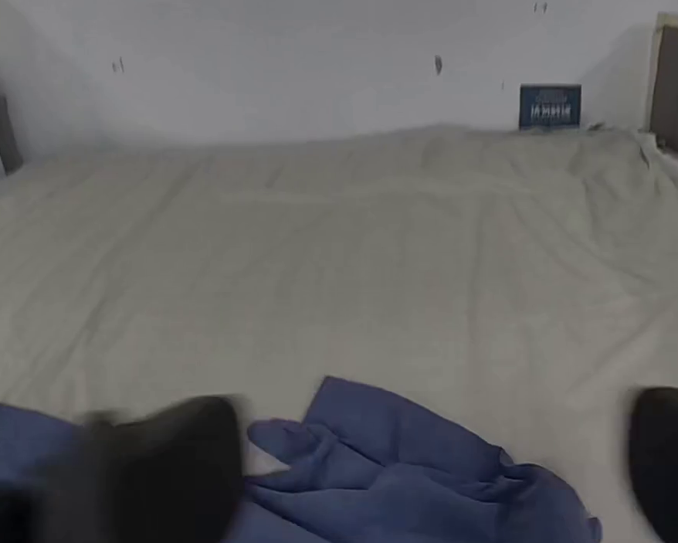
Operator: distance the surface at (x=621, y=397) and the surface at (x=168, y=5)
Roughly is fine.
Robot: ~54in.
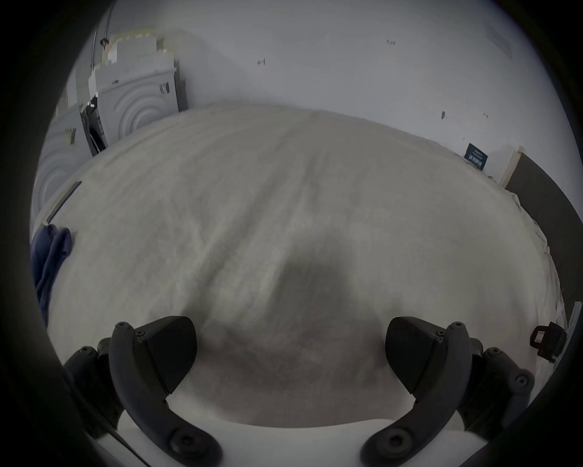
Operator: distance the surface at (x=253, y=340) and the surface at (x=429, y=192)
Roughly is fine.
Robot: ~11in.
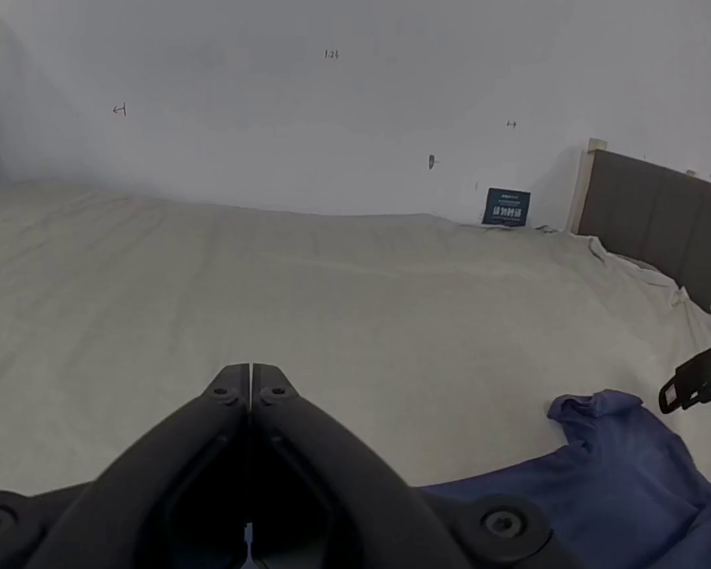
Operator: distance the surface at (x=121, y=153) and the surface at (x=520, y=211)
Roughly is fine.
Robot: ~54in.
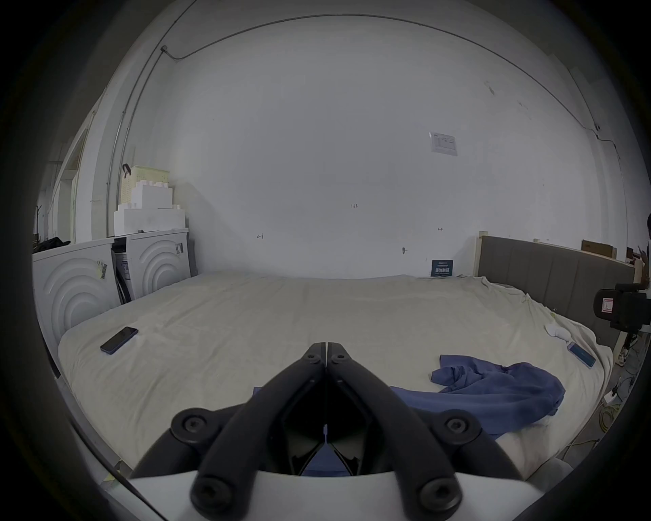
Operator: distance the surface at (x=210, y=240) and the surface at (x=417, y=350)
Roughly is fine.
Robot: ~60in.
